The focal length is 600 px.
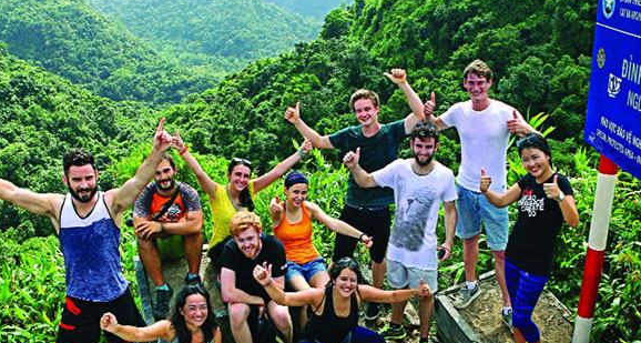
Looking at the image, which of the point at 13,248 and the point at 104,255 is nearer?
the point at 104,255

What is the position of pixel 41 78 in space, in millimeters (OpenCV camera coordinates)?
(-21402, -7150, 45695)

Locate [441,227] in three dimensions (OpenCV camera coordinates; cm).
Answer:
(123, 56, 607)

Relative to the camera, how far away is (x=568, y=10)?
25.8 m

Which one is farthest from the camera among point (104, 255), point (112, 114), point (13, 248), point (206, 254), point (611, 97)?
point (112, 114)

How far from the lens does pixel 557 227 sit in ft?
12.2

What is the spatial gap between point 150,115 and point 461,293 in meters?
50.8

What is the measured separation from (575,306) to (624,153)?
220 centimetres

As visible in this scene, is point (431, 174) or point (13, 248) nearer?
point (431, 174)

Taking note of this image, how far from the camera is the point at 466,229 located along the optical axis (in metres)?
4.65

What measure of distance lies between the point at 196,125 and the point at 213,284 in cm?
2277

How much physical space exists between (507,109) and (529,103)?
17441 mm

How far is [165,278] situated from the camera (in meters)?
5.08

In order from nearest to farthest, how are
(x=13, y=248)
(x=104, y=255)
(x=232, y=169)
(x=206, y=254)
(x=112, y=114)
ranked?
1. (x=104, y=255)
2. (x=232, y=169)
3. (x=206, y=254)
4. (x=13, y=248)
5. (x=112, y=114)

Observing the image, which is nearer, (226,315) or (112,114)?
(226,315)

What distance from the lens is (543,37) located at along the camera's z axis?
26.4m

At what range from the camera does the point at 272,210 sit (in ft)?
14.8

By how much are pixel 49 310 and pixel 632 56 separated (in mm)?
5356

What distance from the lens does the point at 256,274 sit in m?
3.77

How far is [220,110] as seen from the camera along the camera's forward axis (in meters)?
29.2

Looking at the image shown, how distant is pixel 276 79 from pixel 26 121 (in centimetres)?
1785

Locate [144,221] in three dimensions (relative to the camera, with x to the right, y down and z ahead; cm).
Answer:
(-131, 37, 444)

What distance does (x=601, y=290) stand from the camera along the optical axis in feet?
14.3
